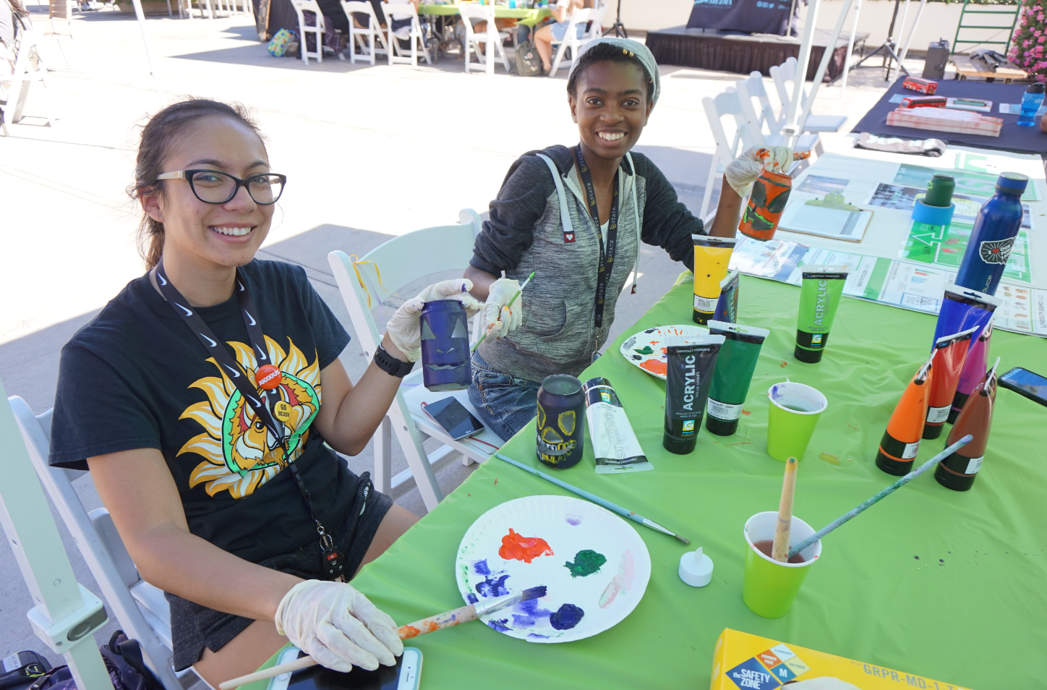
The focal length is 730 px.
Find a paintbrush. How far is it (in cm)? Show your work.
Pixel: (597, 498)
Edges: (494, 455), (689, 542)
Size in pixels = sqrt((689 - 494)**2 + (542 - 455)**2) = 214 px
True size ~ 24.5 cm
Depth = focal length * true size / size in pixels = 730 * 24.5 / 214 = 83.6 cm
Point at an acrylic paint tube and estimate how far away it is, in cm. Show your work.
Pixel: (977, 428)
Edges: (951, 488), (997, 359)
Size in pixels = sqrt((997 - 951)**2 + (488 - 359)**2) = 137 px
True size ~ 16.2 cm
Depth = focal length * true size / size in pixels = 730 * 16.2 / 137 = 86.3 cm
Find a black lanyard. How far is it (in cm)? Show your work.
Pixel: (250, 390)
Edges: (163, 259), (341, 576)
Size in pixels = sqrt((341 - 163)**2 + (576 - 259)**2) = 364 px
True size ~ 49.7 cm
Depth = focal length * true size / size in pixels = 730 * 49.7 / 364 = 99.7 cm
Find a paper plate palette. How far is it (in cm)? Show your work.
Pixel: (555, 561)
Edges: (457, 559), (649, 576)
Size in pixels = sqrt((649 - 457)**2 + (576 - 559)**2) = 193 px
True size ~ 20.7 cm
Depth = focal length * true size / size in pixels = 730 * 20.7 / 193 = 78.3 cm
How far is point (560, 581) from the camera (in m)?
0.77
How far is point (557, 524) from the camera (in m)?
0.84
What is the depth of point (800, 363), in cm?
116.6
